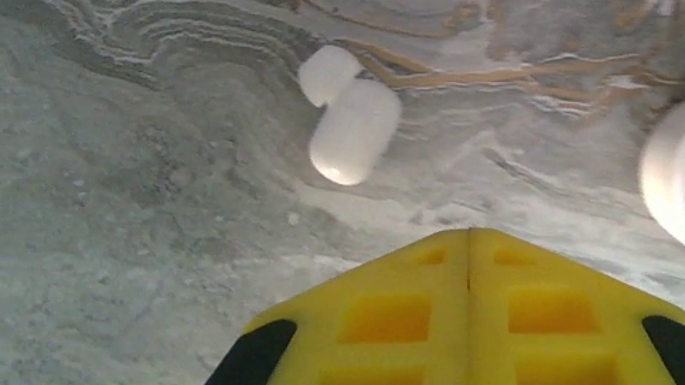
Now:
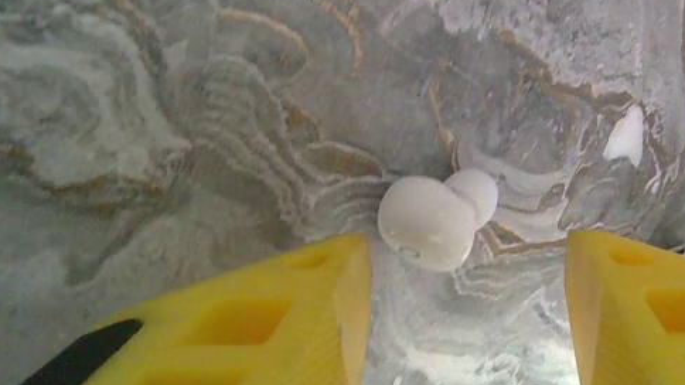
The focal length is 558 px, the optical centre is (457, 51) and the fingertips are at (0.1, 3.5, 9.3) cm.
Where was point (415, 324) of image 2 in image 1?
[295, 157]
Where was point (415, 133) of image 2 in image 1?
out of view
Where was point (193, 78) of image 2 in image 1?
out of view
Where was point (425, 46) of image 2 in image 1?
out of view
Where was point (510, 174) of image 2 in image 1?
out of view
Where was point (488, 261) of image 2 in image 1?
[382, 92]
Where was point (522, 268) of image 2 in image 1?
[444, 104]
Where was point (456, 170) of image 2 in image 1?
out of view
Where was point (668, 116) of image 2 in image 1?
out of view
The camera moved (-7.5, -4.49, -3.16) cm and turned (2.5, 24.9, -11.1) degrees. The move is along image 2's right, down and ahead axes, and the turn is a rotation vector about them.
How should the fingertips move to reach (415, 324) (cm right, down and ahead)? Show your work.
Match in image 1: (295, 157)
Lens distortion: small
With the camera's turn undone = (295, 157) rotated by (-2.5, -24.9, 11.1) degrees = (-60, 145)
Shift in x = -60 - 415 = -475 px
Pixels from centre = -60 - 457 = -517 px
Depth = (focal length × move right - pixels from centre × move ahead) / shift = (558 × (-7.5) - (-517) × (-3.16)) / (-475) = (-4185 - 1633.72) / (-475) = -5818.72 / (-475) = 12.2 cm
Right of the camera = (x - centre x) × depth / focal length = (415 - 457) × 12.2 / 558 = -0.9 cm
Down from the camera = (y - centre y) × depth / focal length = (324 - 51) × 12.2 / 558 = 6.0 cm
From the fingertips = (right, down, depth) - fingertips = (-0.9, 6.0, 12.2) - (0.1, 3.5, 9.3) = (-1.0, 2.5, 2.9) cm
Would closing now pinch that exact spot? no
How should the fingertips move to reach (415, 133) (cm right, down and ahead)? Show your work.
Match in image 1: out of view, so can't triangulate
Estimated depth ≈ 11.1 cm
Right of the camera = (x - centre x) × depth / focal length = (415 - 457) × 11.1 / 558 = -0.8 cm
Down from the camera = (y - centre y) × depth / focal length = (133 - 51) × 11.1 / 558 = 1.6 cm
From the fingertips = (right, down, depth) - fingertips = (-0.8, 1.6, 11.1) - (0.1, 3.5, 9.3) = (-0.9, -1.9, 1.8) cm
Would closing now pinch that exact spot? no
